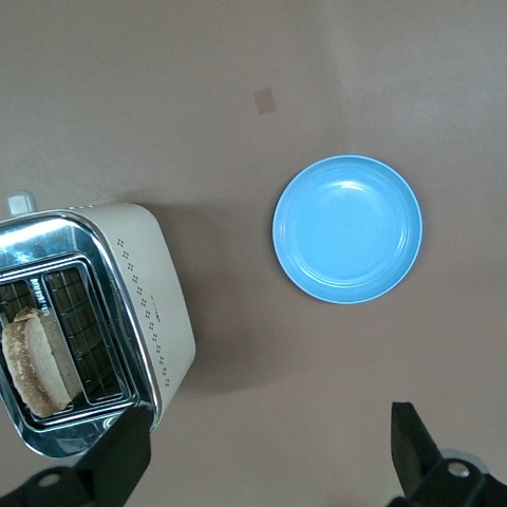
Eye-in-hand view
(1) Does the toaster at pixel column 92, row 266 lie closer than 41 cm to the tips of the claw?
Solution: Yes
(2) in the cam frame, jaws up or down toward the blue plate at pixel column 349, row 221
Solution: up
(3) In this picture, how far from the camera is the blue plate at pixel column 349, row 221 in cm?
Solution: 55.6
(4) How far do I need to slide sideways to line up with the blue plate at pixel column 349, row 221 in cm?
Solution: 7.7 right
